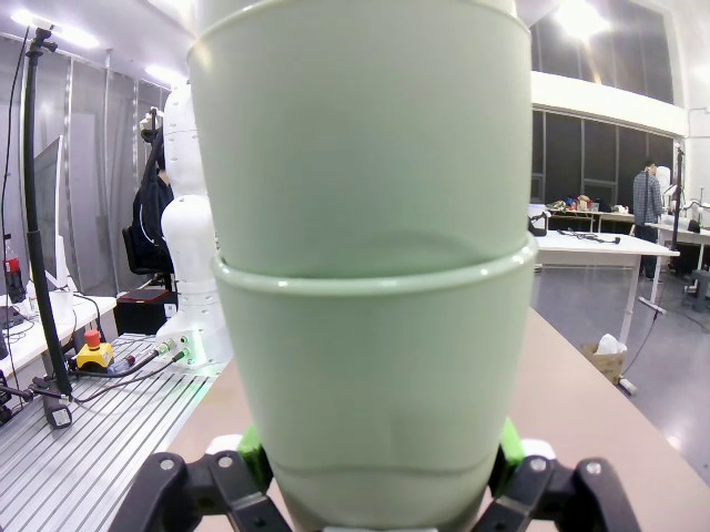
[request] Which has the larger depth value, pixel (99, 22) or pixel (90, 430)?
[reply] It's pixel (99, 22).
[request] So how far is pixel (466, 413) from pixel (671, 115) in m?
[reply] That's roughly 7.22 metres.
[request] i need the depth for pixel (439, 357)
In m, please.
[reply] The camera is 0.07 metres from pixel (439, 357).
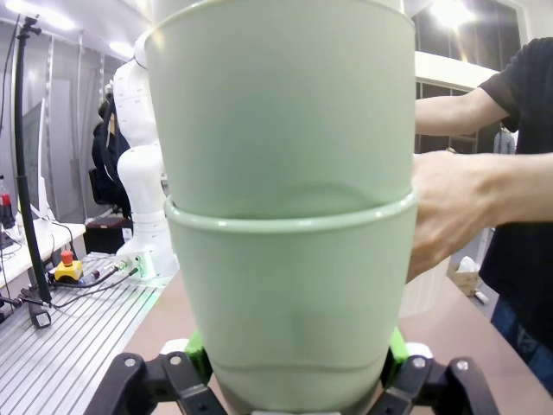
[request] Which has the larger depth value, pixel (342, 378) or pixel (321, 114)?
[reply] It's pixel (342, 378).
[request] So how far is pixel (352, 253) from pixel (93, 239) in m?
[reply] That's roughly 2.60 metres.
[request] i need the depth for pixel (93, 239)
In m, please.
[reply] The camera is 2.18 metres from pixel (93, 239).
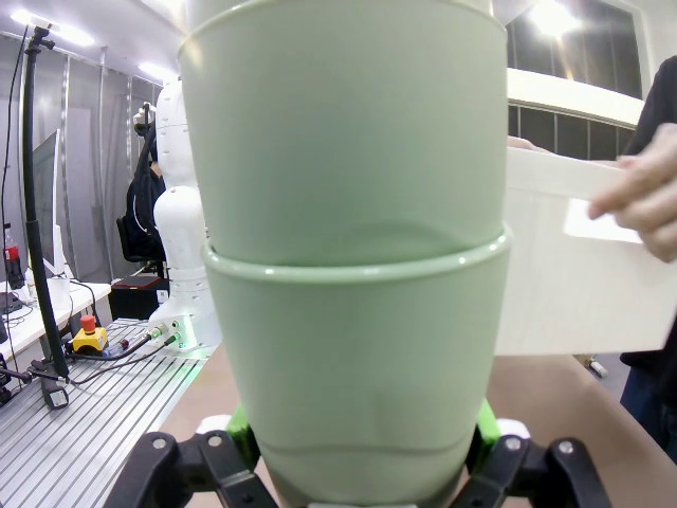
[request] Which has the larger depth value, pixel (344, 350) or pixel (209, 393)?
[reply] It's pixel (209, 393).
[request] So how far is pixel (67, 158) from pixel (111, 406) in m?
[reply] That's roughly 3.71 metres.
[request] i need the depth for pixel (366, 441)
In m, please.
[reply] The camera is 0.08 metres from pixel (366, 441).
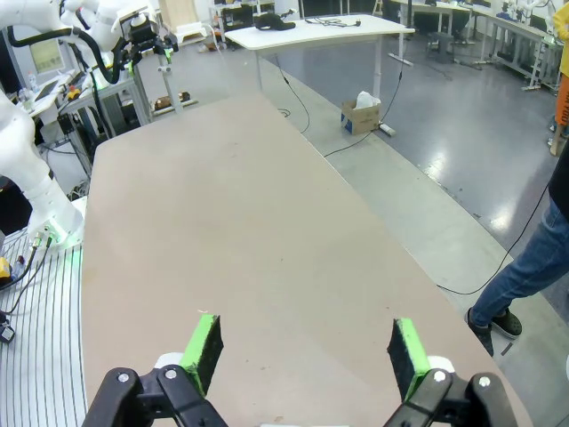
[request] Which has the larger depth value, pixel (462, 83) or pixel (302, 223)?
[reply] It's pixel (462, 83).
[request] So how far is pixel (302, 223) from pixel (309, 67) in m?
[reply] That's roughly 3.92 metres.
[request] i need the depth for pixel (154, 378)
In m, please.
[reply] The camera is 0.08 metres from pixel (154, 378).
